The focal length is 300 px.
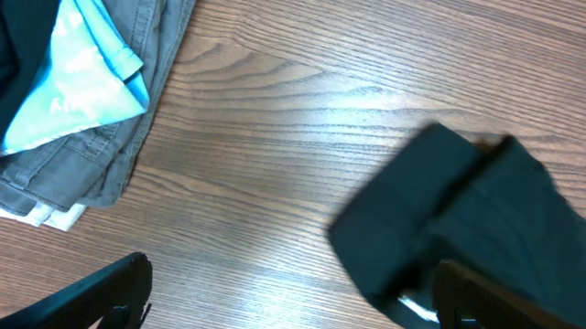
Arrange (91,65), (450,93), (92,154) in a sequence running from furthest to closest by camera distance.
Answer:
(450,93)
(92,154)
(91,65)

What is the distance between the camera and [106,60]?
0.609ft

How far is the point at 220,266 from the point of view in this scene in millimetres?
286

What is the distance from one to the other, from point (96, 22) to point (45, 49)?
0.034 meters

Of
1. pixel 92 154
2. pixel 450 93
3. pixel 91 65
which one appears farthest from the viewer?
pixel 450 93

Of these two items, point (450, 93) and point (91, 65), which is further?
point (450, 93)

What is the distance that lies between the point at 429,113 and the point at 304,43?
13.2 cm

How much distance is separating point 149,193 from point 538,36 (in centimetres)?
38.6

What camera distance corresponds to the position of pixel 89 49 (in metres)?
0.178

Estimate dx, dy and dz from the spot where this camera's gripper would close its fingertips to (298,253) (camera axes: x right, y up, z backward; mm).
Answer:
(5, -52, -193)

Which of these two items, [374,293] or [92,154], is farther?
[374,293]

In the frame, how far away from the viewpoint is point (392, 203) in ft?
0.930

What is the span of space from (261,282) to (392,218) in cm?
14.1

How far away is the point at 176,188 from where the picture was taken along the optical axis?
274mm

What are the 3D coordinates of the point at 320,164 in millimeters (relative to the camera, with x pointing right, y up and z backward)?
(25, 1, -277)

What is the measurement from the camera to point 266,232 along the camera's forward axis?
28.4 cm

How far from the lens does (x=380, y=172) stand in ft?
0.922

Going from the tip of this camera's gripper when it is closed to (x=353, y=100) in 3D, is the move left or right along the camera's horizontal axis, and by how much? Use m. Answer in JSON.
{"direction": "right", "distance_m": 0.055}

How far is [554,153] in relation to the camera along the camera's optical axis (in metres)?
0.287

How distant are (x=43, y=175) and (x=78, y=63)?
7.7 centimetres

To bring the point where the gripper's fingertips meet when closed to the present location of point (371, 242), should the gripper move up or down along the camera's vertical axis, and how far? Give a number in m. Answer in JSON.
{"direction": "down", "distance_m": 0.041}

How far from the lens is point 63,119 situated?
0.192 m

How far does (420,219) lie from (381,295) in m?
0.083

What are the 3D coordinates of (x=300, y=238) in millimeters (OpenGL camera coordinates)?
(6, -70, -286)

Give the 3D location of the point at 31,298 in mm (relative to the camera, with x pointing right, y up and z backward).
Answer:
(-251, -127, -281)

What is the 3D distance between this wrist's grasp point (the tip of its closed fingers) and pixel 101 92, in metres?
0.174
